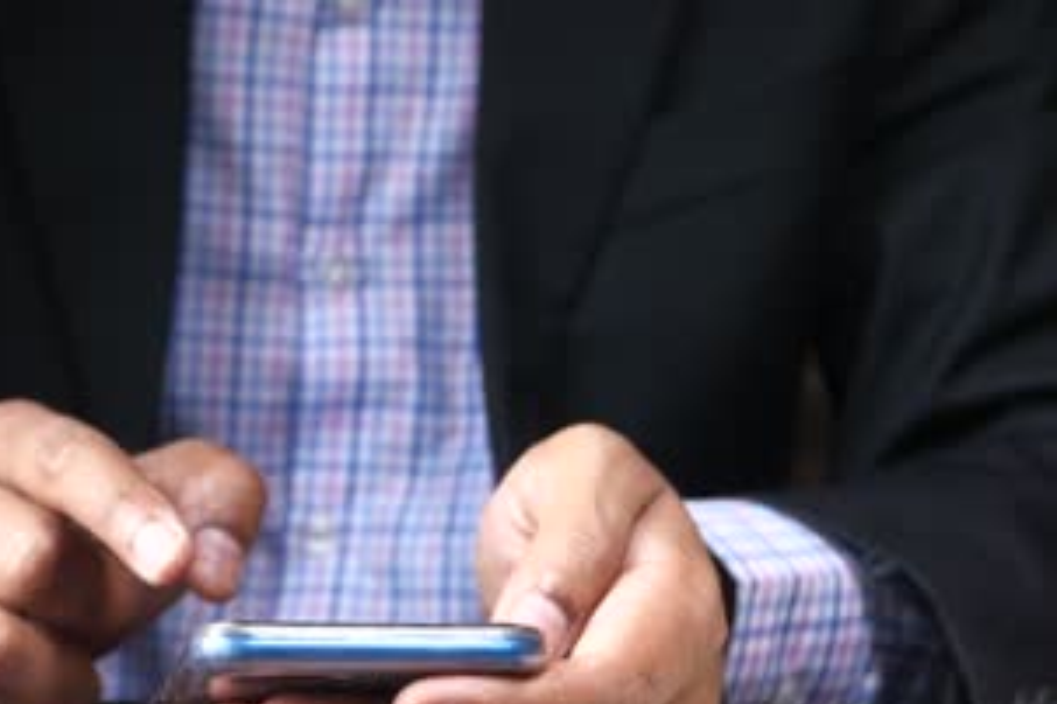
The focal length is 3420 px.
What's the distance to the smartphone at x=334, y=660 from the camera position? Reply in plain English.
The image puts the smartphone at x=334, y=660 at a depth of 76.6 cm.

